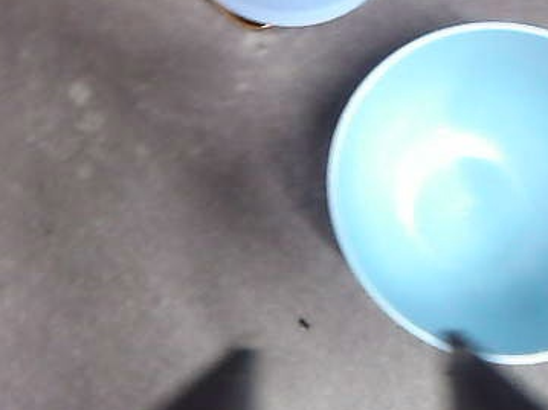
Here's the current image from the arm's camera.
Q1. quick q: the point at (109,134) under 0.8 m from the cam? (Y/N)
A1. Y

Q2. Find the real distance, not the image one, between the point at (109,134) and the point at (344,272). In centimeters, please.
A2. 11.9 cm

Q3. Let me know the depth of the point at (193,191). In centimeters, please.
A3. 30.4 cm

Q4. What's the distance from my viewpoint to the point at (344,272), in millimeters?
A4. 292 mm

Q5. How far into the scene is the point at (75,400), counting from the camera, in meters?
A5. 0.289 m

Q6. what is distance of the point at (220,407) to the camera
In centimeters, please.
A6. 9.6 cm

